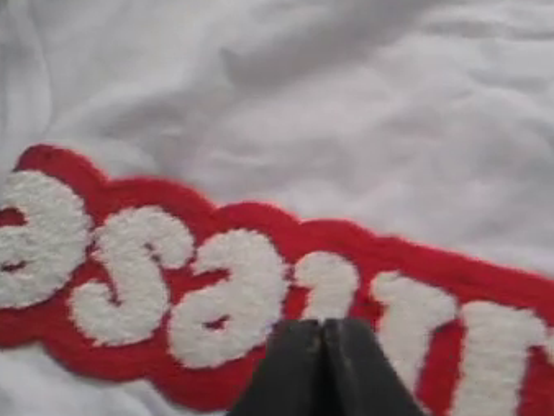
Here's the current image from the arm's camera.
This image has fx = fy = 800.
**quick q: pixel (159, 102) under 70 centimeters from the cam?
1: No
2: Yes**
2: Yes

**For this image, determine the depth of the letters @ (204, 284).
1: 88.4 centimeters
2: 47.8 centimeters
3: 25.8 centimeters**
3: 25.8 centimeters

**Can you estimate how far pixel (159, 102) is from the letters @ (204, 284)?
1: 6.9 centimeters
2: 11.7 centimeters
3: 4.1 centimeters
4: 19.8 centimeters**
1: 6.9 centimeters

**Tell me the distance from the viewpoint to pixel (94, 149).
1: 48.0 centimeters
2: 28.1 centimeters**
2: 28.1 centimeters

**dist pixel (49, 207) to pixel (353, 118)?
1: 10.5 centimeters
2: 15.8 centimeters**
1: 10.5 centimeters

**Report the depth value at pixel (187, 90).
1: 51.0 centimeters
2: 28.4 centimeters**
2: 28.4 centimeters

